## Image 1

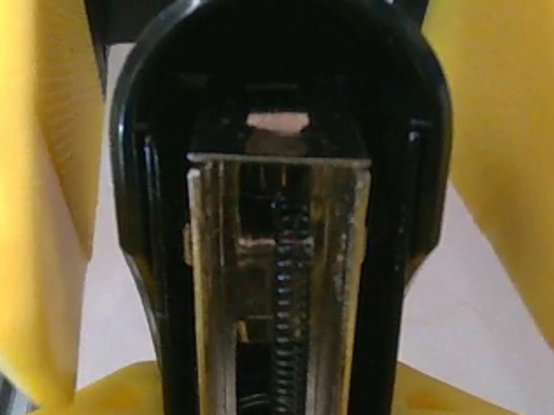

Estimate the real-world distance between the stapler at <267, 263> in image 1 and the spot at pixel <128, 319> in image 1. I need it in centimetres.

24.3 cm

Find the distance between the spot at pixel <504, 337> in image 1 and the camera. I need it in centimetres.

26.1 cm

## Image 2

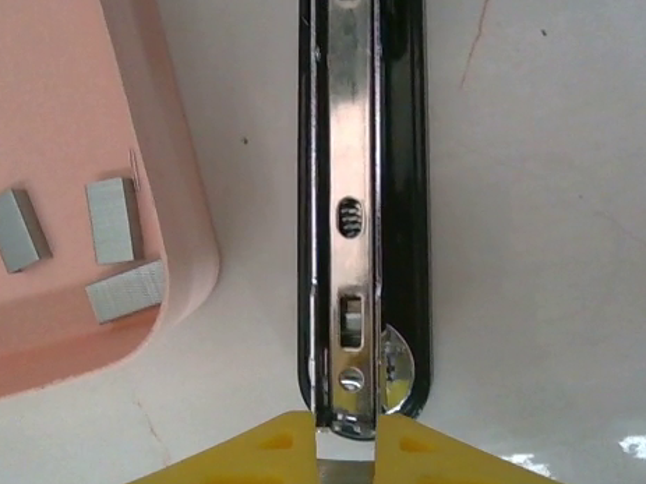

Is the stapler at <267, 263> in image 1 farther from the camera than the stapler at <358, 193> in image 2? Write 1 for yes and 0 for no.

0

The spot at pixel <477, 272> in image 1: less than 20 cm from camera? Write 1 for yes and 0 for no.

0

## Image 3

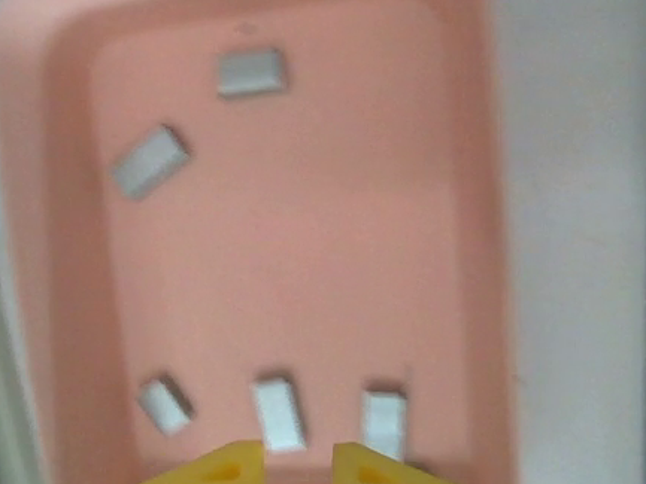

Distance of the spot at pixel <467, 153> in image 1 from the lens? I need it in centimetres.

9.3 cm

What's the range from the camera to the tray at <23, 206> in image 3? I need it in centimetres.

16.2 cm

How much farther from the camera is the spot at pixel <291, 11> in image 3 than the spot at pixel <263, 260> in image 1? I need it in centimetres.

13.2 cm

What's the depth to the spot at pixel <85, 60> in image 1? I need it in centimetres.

8.9 cm

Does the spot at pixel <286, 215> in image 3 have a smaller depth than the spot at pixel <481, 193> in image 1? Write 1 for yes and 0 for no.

0

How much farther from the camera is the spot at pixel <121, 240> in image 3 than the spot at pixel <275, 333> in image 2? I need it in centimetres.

3.7 cm

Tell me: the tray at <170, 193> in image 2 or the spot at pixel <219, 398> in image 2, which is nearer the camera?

The tray at <170, 193> in image 2

